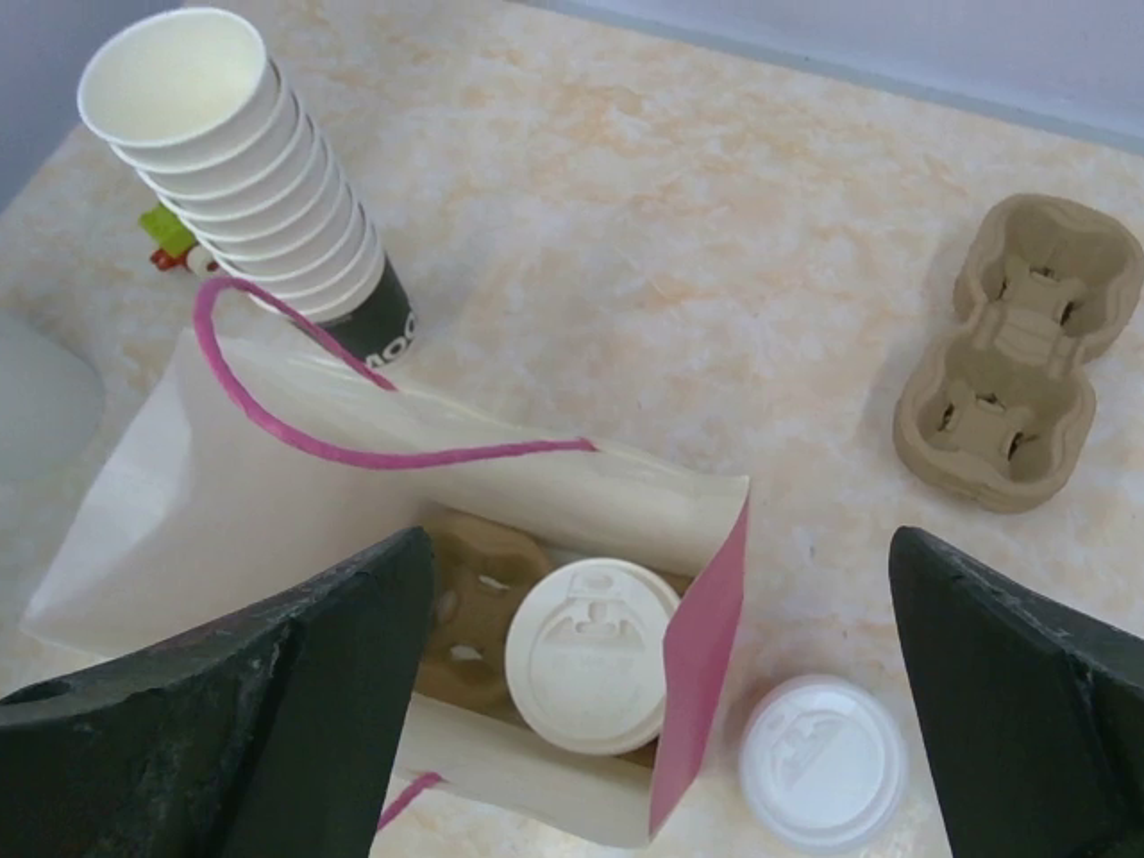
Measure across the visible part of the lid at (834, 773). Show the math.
Physical size ~ 9.4 cm
Edges: (755, 710), (889, 817)
Size in pixels = sqrt((889 - 755)**2 + (817 - 710)**2) = 171 px
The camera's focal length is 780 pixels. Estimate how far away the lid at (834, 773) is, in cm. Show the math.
Depth = focal length * physical size / size in pixels = 780 * 9.4 / 171 = 42.9 cm
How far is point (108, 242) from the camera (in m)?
0.632
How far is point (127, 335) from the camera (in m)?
0.596
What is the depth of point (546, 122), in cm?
65.8
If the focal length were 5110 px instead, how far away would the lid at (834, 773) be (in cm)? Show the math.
Depth = focal length * physical size / size in pixels = 5110 * 9.4 / 171 = 280.9 cm
